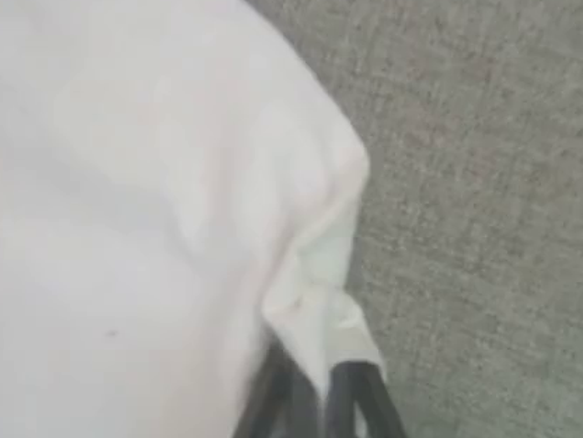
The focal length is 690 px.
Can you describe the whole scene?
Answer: White fabric fills the left side of the view, and a plain grey textured surface fills the right. The cloth is folded and bunched along its edge, where the dark tips of a gripper reach in from the bottom. The picture is somewhat blurry.
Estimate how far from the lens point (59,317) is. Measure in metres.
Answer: ~0.101 m
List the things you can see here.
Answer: White cloth, a grey woven surface and dark gripper fingers.
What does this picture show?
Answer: A piece of white cloth lies on a grey woven surface, with dark gripper fingers at its edge near the bottom of the view.
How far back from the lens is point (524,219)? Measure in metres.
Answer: ~0.096 m
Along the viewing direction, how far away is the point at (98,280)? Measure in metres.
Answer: ~0.100 m
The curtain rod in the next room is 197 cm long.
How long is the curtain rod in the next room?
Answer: 197 cm
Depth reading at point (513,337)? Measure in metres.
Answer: ~0.094 m
